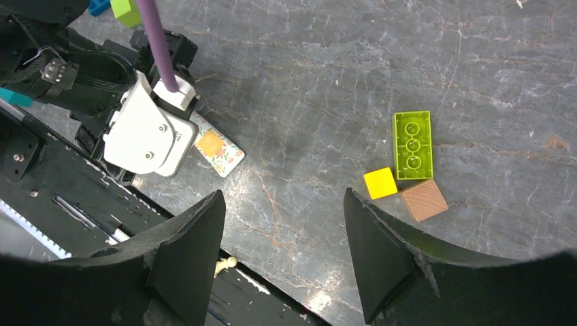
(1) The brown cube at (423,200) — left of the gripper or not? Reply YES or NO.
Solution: NO
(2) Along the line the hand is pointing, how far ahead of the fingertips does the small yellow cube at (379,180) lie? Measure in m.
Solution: Roughly 0.082 m ahead of the tips.
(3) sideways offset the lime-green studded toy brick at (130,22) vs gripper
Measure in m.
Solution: 0.193 m left, more or less.
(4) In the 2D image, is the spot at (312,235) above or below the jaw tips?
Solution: The spot at (312,235) appears below the jaw tips in the 2D image.
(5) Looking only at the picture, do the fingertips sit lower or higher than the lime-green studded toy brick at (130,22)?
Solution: In the picture, the fingertips appear lower than the lime-green studded toy brick at (130,22).
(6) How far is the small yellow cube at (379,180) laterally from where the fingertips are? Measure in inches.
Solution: Around 3.5 in right.
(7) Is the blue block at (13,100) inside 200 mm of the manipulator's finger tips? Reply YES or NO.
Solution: NO
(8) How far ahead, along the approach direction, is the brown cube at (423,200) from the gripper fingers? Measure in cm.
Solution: Looks like 6.1 cm.
